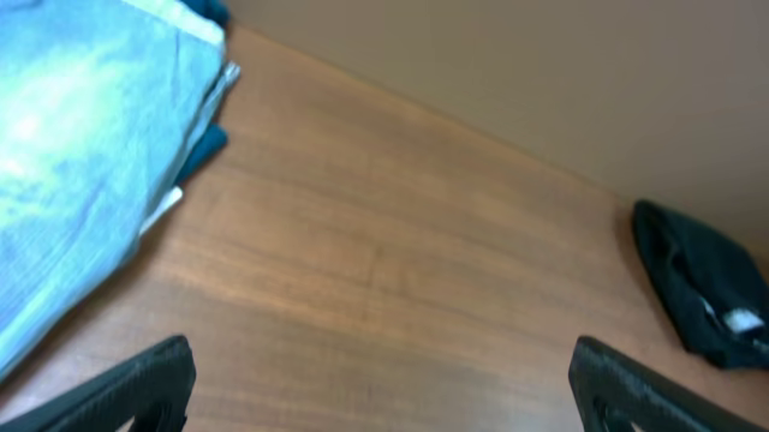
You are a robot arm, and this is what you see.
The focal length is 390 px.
how to center the jaws on the denim located at x=113, y=83? left or right, up or down, how much
Roughly is fine.
Answer:
left 10in; up 1in
What distance along the pointing axis separates the jaws from the denim located at x=113, y=83? Roughly is fine.
Answer:
12in
